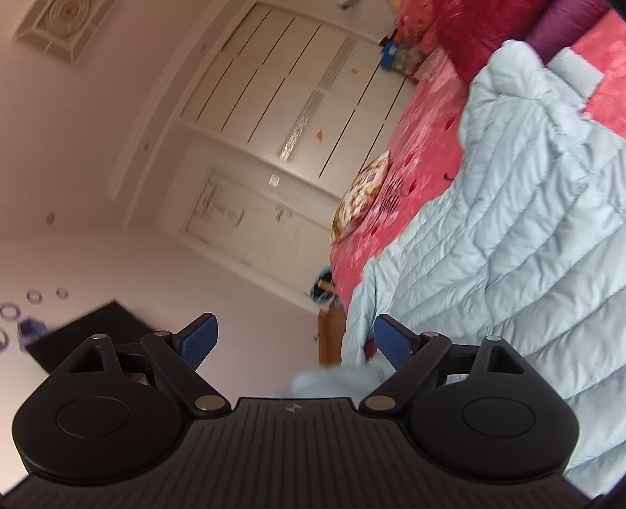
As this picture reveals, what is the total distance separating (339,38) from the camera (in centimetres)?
221.0

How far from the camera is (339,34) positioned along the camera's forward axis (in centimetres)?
219.8

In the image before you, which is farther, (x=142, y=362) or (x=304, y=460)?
(x=142, y=362)

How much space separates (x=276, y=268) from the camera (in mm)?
2944

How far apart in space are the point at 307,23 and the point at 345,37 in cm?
43.2

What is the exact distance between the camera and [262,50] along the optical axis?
7.526 feet

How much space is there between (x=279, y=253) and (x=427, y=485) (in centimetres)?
290.5

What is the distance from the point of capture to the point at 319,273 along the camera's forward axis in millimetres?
2935

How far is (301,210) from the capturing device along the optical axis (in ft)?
9.161

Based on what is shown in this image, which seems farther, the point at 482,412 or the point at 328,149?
the point at 328,149

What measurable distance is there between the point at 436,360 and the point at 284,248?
9.320 ft

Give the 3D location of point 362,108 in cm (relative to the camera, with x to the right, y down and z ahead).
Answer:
(43.3, -134.3, 228.8)

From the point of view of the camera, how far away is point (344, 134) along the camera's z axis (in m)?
2.327

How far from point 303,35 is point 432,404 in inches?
123.59

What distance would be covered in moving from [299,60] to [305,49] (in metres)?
0.147

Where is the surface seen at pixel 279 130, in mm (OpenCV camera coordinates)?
(-305, -1157, 2391)

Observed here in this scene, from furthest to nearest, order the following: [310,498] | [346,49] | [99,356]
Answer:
1. [346,49]
2. [99,356]
3. [310,498]

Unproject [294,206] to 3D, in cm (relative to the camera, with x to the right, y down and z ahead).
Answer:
(-18.6, -53.6, 278.6)

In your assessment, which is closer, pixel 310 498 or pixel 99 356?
pixel 310 498

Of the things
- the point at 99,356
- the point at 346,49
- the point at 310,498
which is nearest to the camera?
the point at 310,498

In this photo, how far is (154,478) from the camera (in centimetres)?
3.3

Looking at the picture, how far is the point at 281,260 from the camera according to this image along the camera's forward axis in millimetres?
2925

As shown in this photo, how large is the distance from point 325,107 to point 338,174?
2.092 feet
